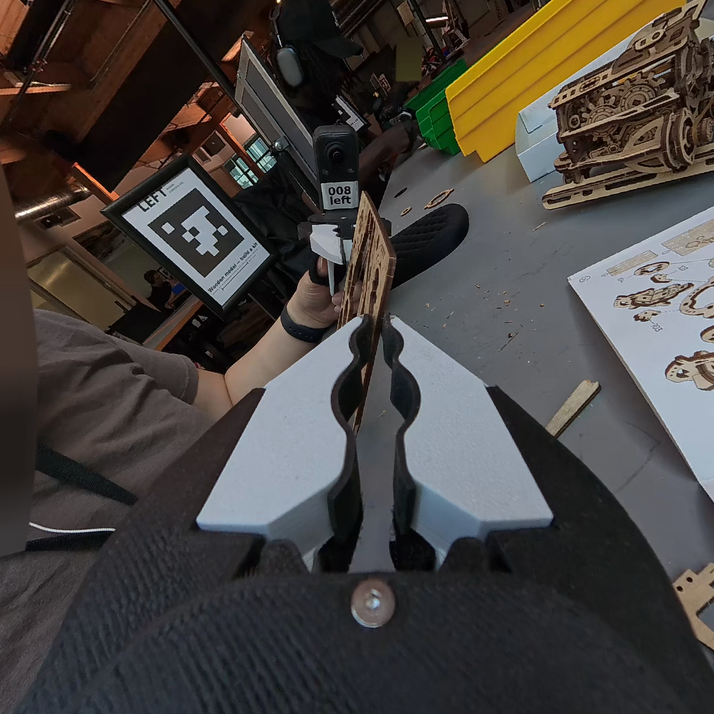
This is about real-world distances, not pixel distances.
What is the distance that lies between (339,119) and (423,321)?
3.168 ft

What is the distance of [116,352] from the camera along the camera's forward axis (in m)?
0.37

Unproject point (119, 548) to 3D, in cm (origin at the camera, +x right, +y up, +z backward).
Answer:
(-3.9, -3.2, -6.4)

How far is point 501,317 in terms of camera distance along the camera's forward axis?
0.26 metres

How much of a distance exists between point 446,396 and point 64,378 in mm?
349

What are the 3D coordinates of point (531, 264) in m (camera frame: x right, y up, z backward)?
(0.139, 0.073, -0.277)

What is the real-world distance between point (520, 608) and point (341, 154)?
395 millimetres

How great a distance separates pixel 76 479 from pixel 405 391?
284 mm

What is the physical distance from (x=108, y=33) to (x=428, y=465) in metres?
6.43

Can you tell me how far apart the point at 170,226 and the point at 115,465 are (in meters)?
0.69

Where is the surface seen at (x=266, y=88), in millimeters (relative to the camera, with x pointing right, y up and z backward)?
(-175, 535, -730)

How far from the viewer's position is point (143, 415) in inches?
13.54

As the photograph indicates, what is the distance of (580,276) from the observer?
8.91 inches

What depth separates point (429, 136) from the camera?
82.1 centimetres

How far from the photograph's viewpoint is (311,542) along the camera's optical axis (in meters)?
0.07

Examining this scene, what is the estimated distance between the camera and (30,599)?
0.736ft

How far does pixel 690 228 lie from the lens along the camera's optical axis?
19.4 cm

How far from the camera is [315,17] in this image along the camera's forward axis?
995 mm

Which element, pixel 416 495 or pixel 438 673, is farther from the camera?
pixel 416 495
